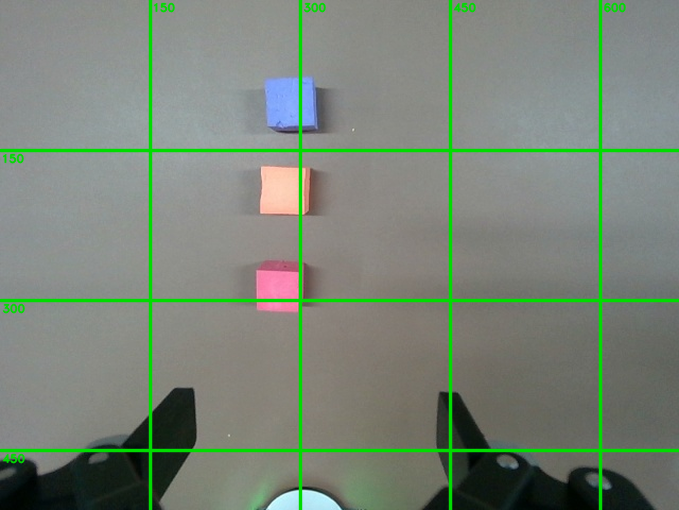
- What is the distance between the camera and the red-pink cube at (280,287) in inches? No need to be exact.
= 23
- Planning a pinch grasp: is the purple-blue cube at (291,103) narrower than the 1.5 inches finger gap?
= Nope
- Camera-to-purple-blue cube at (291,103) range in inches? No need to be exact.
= 21
